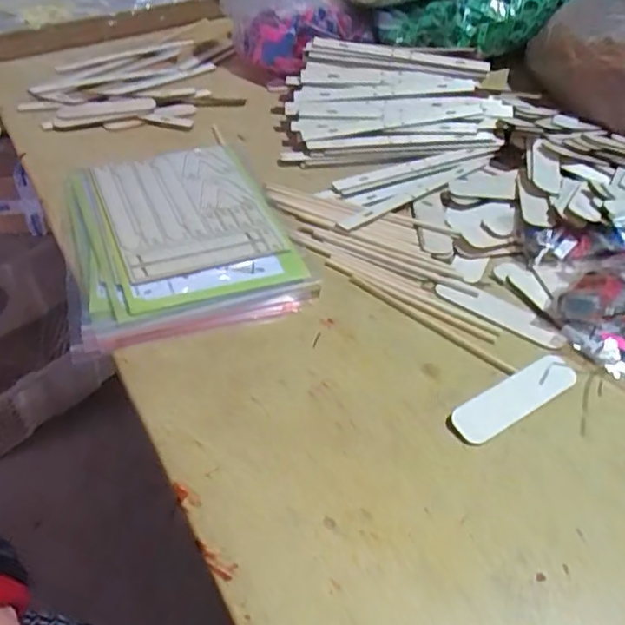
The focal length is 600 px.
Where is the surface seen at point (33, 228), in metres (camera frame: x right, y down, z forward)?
(-0.733, -0.220, 1.577)

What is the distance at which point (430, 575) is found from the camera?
1.031 ft

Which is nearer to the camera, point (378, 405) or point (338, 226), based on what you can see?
point (378, 405)

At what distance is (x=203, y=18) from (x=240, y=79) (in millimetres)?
250

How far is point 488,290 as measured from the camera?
486mm

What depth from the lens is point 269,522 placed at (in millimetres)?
334

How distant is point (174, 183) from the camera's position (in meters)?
0.548

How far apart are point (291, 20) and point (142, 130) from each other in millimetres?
213

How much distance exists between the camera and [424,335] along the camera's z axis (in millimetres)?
448

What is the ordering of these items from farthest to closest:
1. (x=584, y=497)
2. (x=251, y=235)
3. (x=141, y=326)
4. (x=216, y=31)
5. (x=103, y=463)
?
1. (x=103, y=463)
2. (x=216, y=31)
3. (x=251, y=235)
4. (x=141, y=326)
5. (x=584, y=497)

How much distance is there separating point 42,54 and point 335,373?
2.126 feet

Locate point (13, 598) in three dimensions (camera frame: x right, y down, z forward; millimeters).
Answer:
(-154, 148, 310)

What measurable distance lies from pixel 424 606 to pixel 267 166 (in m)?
0.440

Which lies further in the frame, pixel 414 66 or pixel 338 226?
pixel 414 66

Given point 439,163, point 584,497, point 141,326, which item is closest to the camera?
point 584,497

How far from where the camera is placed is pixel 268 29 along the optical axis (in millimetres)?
713

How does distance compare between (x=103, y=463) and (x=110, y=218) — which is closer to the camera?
(x=110, y=218)

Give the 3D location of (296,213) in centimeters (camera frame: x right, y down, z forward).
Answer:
(-1.5, -8.9, 54.3)

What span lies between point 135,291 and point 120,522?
78.1 centimetres

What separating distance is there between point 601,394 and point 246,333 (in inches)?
9.88

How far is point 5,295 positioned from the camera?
4.353 ft

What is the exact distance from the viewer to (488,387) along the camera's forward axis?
41.0 centimetres

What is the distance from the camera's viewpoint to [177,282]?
458 mm
